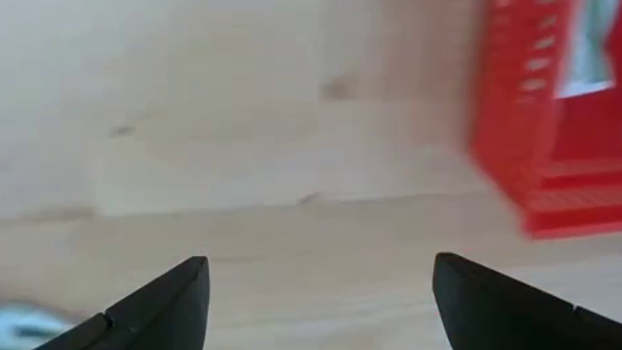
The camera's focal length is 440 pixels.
point 338,48 observed depth:
7.1 in.
the red tray seen at 597,95 z-depth:
8.6 in.
the red tray seen at 597,95 to point 154,321 straight line:
9.0 in.
point 174,315 distance to camera:
3.1 in.
point 99,189 distance from point 174,315:
4.7 in.
point 488,258 observed depth:
9.4 in.
far object point 99,189 vs point 573,175:
Point 573,175.
